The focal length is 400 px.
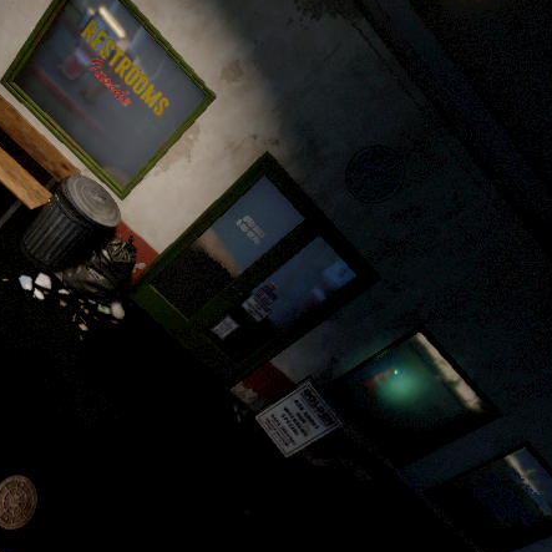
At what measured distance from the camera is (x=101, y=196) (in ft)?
13.3

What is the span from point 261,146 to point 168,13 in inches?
60.0

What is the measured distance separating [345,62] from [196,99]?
5.00 feet

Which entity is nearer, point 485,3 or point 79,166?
point 485,3

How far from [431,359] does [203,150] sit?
12.3ft

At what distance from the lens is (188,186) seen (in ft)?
14.4

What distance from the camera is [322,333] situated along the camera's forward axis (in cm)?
505

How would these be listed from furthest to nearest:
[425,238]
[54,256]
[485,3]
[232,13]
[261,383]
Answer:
[261,383], [425,238], [54,256], [232,13], [485,3]

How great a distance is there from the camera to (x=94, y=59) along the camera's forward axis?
394 cm

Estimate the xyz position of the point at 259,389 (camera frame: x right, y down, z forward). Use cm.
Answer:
(-24, 154, 544)

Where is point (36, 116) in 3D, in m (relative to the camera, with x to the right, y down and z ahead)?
(-2.61, -1.73, 4.10)

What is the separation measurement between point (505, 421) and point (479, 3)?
487cm

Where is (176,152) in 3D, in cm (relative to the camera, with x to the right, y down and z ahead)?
(-110, -134, 424)

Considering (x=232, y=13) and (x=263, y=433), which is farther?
(x=263, y=433)

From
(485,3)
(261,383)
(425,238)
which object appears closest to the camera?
(485,3)

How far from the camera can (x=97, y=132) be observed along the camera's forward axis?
4.23 m

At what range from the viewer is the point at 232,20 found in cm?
374

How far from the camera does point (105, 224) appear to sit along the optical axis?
156 inches

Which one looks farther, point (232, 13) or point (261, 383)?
point (261, 383)

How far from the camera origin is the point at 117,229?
4.61 meters

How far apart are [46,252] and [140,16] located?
2.53 metres

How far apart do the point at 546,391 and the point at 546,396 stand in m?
0.08

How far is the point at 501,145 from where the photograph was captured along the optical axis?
393cm
